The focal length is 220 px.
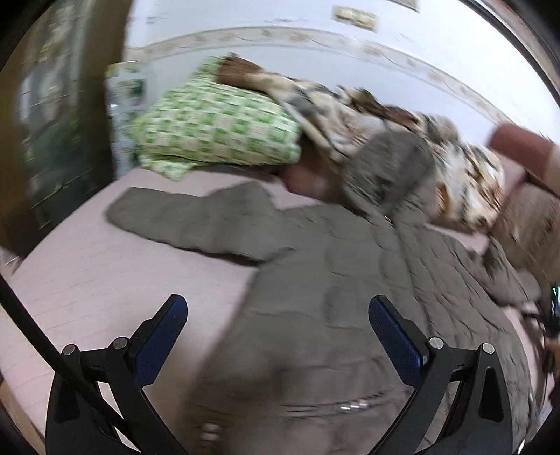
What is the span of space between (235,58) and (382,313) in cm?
82.8

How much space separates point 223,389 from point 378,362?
0.553 feet

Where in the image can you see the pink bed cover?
(88, 280)

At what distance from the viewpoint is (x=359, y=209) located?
1.583 feet

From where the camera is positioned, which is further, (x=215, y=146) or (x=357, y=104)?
(x=357, y=104)

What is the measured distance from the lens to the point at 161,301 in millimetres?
258

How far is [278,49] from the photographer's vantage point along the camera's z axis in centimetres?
62.9

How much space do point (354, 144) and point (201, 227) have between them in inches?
18.46

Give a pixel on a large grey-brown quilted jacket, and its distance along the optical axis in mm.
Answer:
[333,280], 299 mm

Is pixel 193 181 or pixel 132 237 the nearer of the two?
pixel 132 237

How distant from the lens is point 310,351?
0.207 meters

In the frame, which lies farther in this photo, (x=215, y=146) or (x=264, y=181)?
(x=264, y=181)

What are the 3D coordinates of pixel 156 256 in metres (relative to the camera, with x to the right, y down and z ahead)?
(-0.211, 0.039, 0.328)

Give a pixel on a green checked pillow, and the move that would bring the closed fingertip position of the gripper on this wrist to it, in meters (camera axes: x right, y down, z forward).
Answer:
[217, 130], offset (-0.158, -0.302, 0.366)

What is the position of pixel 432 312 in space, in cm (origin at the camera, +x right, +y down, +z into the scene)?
(24.0, 12.3, 26.0)

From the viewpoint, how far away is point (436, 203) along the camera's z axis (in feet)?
1.742

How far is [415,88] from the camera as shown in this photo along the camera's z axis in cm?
61.9

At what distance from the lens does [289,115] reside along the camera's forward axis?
0.498 meters

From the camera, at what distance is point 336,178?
0.588 m

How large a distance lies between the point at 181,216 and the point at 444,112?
1.095 m
